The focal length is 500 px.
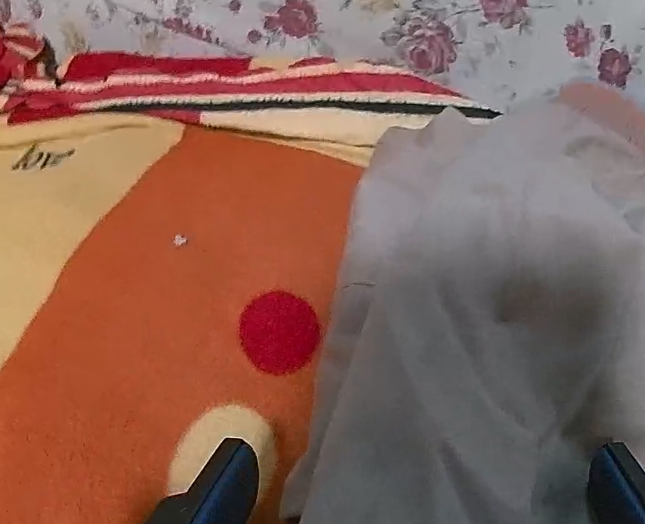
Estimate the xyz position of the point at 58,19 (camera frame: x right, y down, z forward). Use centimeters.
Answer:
(-20.1, -18.0, 30.5)

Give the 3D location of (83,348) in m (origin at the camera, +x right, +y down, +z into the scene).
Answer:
(-0.084, 0.027, 0.159)

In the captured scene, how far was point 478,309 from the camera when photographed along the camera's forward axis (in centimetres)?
11.3

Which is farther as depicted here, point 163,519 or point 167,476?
point 167,476

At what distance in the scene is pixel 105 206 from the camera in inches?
8.34

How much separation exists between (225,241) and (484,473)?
139 millimetres

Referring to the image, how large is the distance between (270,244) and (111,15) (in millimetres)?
226

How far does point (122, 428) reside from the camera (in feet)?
0.457

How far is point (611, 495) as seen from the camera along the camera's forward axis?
0.081 metres

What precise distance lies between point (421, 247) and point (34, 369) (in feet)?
0.439

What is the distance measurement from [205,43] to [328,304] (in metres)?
0.199

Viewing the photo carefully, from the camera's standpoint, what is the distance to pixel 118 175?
229mm

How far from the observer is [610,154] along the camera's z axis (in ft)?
0.539

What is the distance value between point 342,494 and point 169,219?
150 mm

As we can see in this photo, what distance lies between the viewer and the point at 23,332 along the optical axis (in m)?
0.162

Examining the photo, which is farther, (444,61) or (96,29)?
(96,29)

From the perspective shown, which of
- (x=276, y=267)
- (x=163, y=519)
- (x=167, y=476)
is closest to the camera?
(x=163, y=519)

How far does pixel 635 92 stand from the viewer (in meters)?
0.223

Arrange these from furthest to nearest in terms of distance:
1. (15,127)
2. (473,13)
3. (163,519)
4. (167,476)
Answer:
(15,127) > (473,13) > (167,476) > (163,519)

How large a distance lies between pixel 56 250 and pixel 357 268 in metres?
0.128

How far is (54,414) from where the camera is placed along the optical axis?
141 mm

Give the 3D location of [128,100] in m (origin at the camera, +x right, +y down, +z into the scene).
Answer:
(-0.113, -0.093, 0.265)

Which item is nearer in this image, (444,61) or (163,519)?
(163,519)
